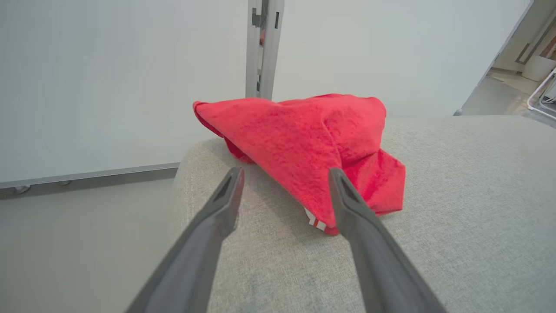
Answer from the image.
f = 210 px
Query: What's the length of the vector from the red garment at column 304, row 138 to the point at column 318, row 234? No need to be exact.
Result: About 4 inches.
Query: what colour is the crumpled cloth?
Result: bright red
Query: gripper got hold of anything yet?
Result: No, the fingers are open with nothing gripped between them.
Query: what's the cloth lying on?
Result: It's on a light grey, fabric-covered surface that looks like a seat.
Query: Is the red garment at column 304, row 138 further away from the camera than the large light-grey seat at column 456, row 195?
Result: Nope.
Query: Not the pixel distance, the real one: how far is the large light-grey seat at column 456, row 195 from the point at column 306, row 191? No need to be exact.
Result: About 9 inches.
